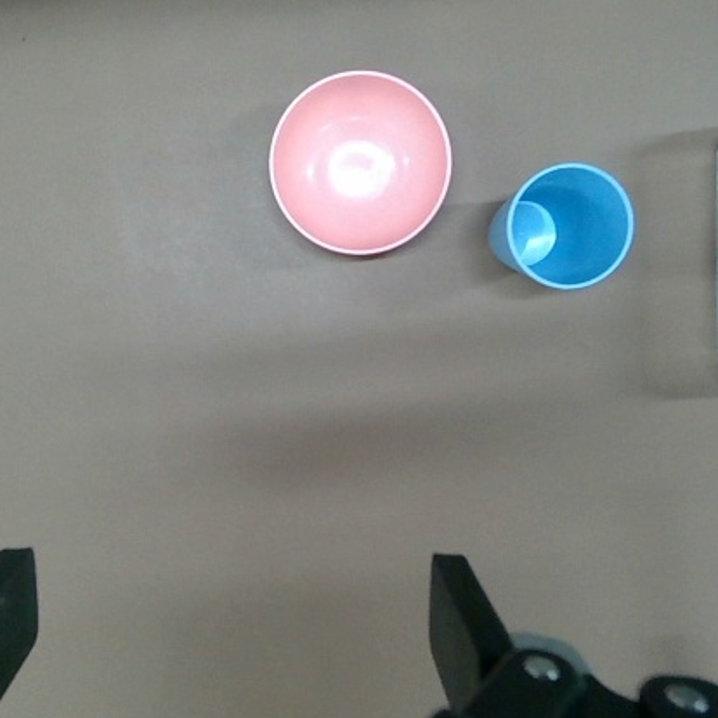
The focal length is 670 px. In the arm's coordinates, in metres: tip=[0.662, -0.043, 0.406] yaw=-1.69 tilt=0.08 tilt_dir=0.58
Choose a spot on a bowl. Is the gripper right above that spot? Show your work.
Bowl: at (361, 155)
Spot straight below the gripper: (292, 368)
Gap right in the picture ≈ 0.059 m
Gap up in the picture ≈ 0.174 m
Picture right, in the arm's axes = (cos(yaw), sin(yaw)) = (cos(-1.69), sin(-1.69)) = (-0.119, -0.993)
Picture up, in the arm's axes = (-sin(yaw), cos(yaw)) = (0.993, -0.119)
Move = gap right × picture right + gap up × picture up = 0.059 × (-0.119, -0.993) + 0.174 × (0.993, -0.119) = (0.166, -0.079) m
Target = tip + move = (0.662, -0.043) + (0.166, -0.079) = (0.828, -0.122) m
Length of the move = √(0.166² + (-0.079)²) = 0.184 m
Lined up (within 0.02 m)? 0.184 ≥ 0.02, so no
